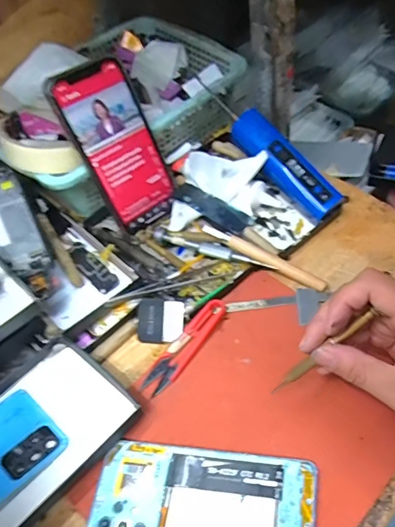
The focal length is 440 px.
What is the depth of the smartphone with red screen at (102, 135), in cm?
40.9
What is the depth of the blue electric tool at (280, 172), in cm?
43.7
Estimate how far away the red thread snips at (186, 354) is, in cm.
37.6
